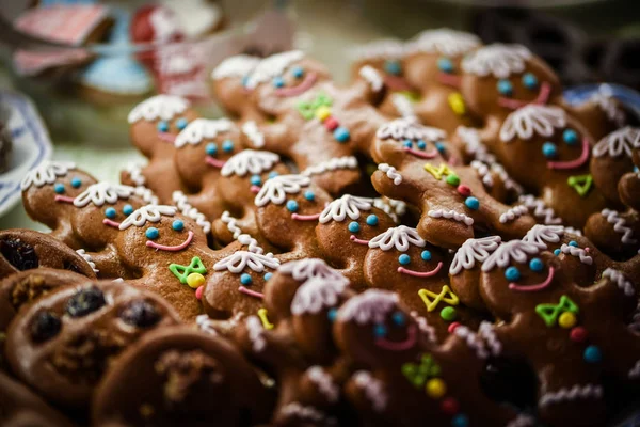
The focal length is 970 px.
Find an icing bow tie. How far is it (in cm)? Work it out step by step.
Pixel: (556, 311)
Endpoints: (540, 316), (575, 303)
Size in the image = √((575 − 540)² + (316 − 303)²) = 37 px
Physical size ≈ 1.3 cm
Depth = focal length × physical size ÷ size in the image = 970 × 1.3 ÷ 37 = 34.1 cm
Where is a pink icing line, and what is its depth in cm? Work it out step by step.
Pixel: (521, 103)
Endpoints: (500, 106), (550, 92)
Size in the image = √((550 − 500)² + (106 − 92)²) = 52 px
Physical size ≈ 2.4 cm
Depth = focal length × physical size ÷ size in the image = 970 × 2.4 ÷ 52 = 44.8 cm
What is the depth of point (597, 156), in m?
0.412
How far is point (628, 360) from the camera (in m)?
0.348
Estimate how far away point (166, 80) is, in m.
0.537
